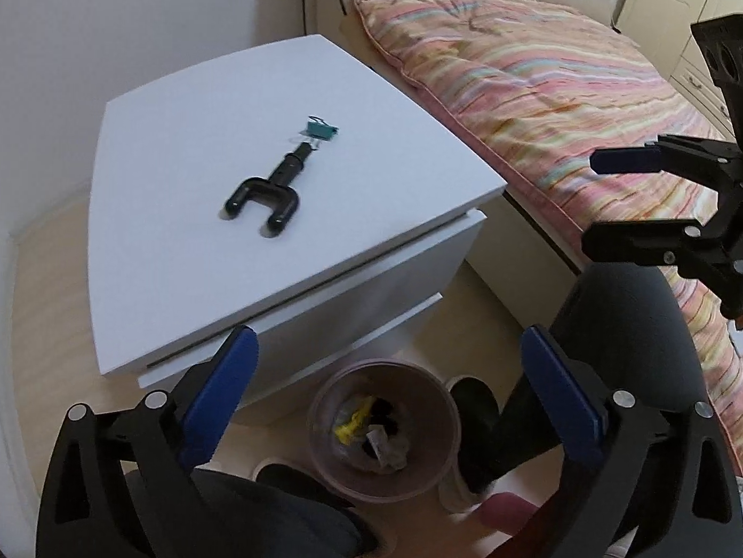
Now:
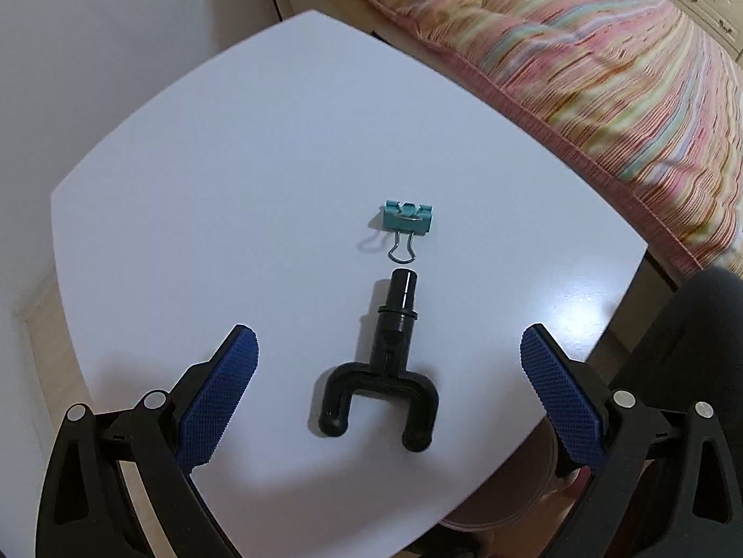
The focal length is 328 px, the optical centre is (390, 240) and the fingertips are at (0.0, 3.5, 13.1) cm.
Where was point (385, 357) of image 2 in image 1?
[276, 175]
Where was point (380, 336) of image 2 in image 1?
[279, 167]
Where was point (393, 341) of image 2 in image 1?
[284, 168]
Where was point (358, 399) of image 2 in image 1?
[252, 204]
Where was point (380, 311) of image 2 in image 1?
[285, 156]
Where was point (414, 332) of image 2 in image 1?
[301, 176]
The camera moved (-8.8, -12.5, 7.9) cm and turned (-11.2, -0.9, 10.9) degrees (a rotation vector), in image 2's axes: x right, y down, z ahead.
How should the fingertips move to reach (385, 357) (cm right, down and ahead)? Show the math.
Same point in image 1: (276, 175)
Lens distortion: small
With the camera's turn undone = (276, 175) rotated by (11.2, 0.9, -10.9) degrees = (259, 130)
Shift in y = 130 - 357 = -227 px
Pixels from centre = 130 - 240 = -110 px
Depth = (focal length × move down - pixels from centre × move ahead) / shift = (328 × (-12.5) - (-110) × 7.9) / (-227) = (-4100 - (-869)) / (-227) = -3231 / (-227) = 14.2 cm
Right of the camera ≈ -0.2 cm
Down from the camera ≈ 5.3 cm
From the fingertips = (right, down, depth) - fingertips = (-0.2, 5.3, 14.2) - (0.0, 3.5, 13.1) = (-0.2, 1.8, 1.1) cm
Between the fingers? no
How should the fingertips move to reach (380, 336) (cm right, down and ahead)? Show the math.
Same point in image 1: (279, 167)
Lens distortion: small
With the camera's turn undone = (279, 167) rotated by (11.2, 0.9, -10.9) degrees = (260, 121)
Shift in y = 121 - 336 = -215 px
Pixels from centre = 121 - 240 = -119 px
Depth = (focal length × move down - pixels from centre × move ahead) / shift = (328 × (-12.5) - (-119) × 7.9) / (-215) = (-4100 - (-940.1)) / (-215) = -3159.9 / (-215) = 14.7 cm
Right of the camera = (x - centre x) × depth / focal length = (380 - 390) × 14.7 / 328 = -0.4 cm
Down from the camera = (y - centre y) × depth / focal length = (336 - 240) × 14.7 / 328 = 4.3 cm
From the fingertips = (right, down, depth) - fingertips = (-0.4, 4.3, 14.7) - (0.0, 3.5, 13.1) = (-0.4, 0.8, 1.6) cm
Between the fingers? maybe
